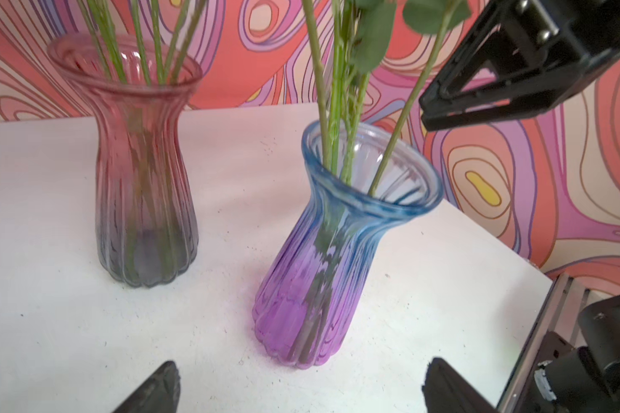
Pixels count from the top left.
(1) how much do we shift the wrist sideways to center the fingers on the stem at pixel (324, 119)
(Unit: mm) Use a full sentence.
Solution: The lateral shift required before the jaws line up with the stem at pixel (324, 119) is 17mm to the right.
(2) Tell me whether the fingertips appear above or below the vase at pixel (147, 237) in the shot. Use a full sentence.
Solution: The fingertips appear below the vase at pixel (147, 237) in the shot.
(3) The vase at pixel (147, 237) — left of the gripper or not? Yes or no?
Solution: Yes.
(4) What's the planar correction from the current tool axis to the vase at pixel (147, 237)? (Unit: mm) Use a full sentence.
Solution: The alignment correction needed for the vase at pixel (147, 237) in the gripper's own frame is 145mm to the left and 51mm down.
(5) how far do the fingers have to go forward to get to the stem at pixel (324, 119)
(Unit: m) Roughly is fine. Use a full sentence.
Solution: Looking down the gripper's axis, the fingertips are behind the stem at pixel (324, 119) by 0.12m.
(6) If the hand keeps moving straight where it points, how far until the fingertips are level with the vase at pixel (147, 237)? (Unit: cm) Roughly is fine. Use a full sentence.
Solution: The gripper's remaining advance to be level with the vase at pixel (147, 237) is 18cm.
